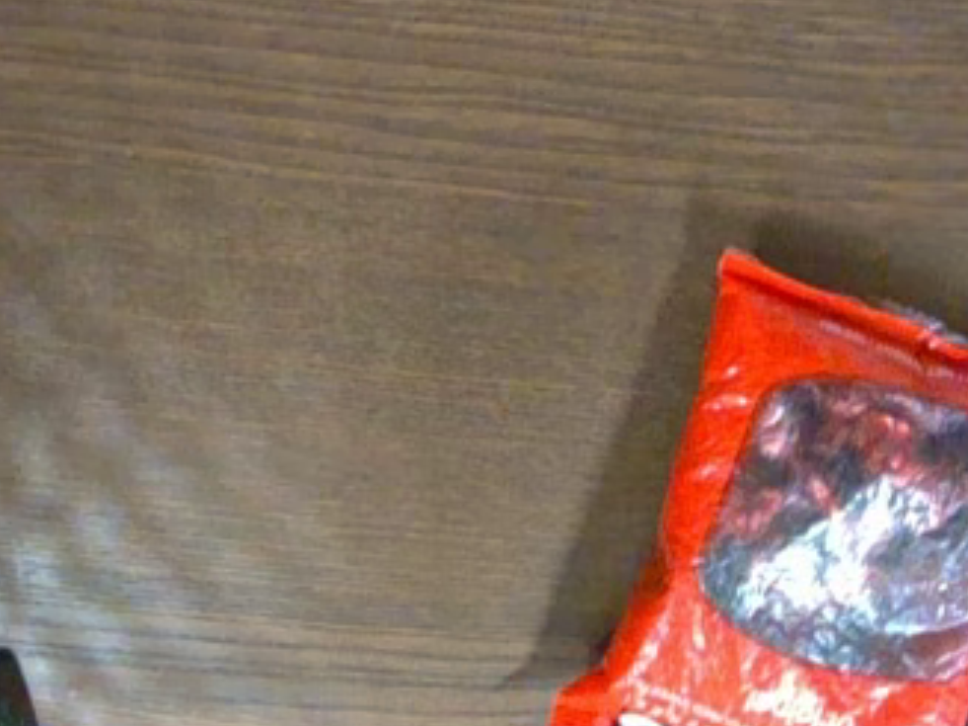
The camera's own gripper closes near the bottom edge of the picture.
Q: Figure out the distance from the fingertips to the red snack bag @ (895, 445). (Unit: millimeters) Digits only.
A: 181
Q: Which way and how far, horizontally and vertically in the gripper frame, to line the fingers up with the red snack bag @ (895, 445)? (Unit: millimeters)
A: right 99, then down 57
